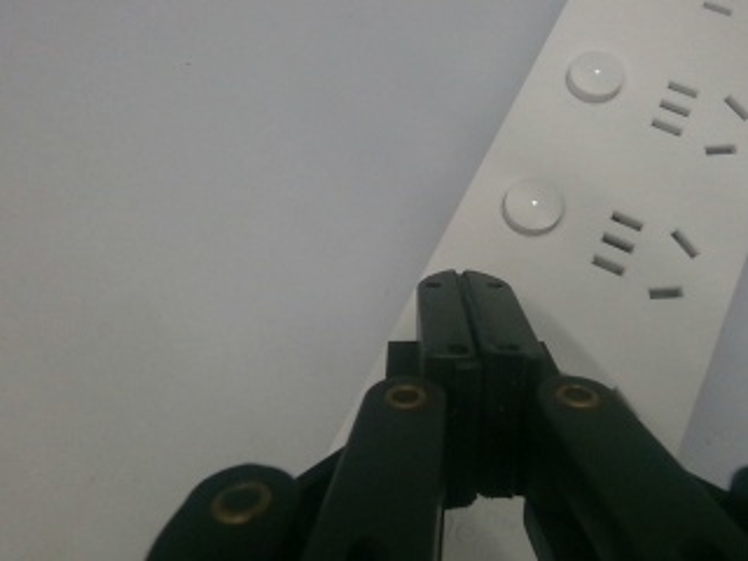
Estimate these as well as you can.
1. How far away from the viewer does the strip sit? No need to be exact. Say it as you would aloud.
Twelve centimetres.
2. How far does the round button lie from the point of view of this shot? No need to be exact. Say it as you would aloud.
Twelve centimetres.
